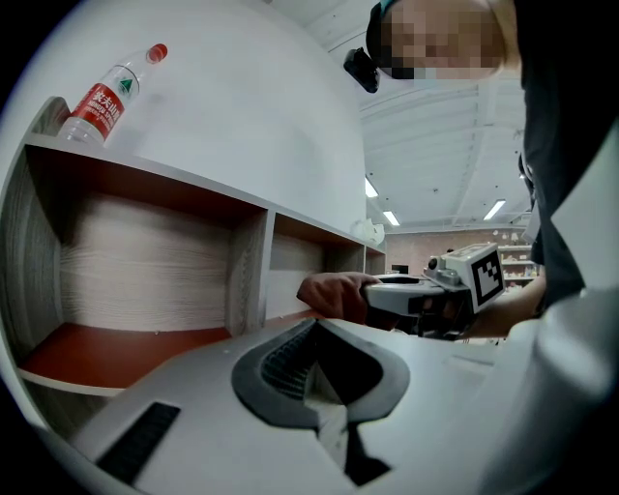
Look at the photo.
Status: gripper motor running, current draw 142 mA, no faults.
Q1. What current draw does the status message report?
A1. 142 mA

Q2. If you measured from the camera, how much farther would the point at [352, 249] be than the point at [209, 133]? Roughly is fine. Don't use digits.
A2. Two hundred eight millimetres

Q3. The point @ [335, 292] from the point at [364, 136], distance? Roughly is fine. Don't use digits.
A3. Two thousand two hundred forty-one millimetres

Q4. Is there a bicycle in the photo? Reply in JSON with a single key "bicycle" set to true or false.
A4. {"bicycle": false}

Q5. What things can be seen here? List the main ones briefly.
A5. bottle, shelf unit, grippers, person, ceiling lights

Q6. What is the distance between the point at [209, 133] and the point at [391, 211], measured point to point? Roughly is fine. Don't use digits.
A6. Four thousand fifty-seven millimetres

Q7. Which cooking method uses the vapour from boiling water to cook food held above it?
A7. steaming

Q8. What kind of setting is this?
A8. indoor room with shelving

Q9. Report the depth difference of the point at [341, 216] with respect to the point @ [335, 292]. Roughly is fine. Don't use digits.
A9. Four hundred five millimetres

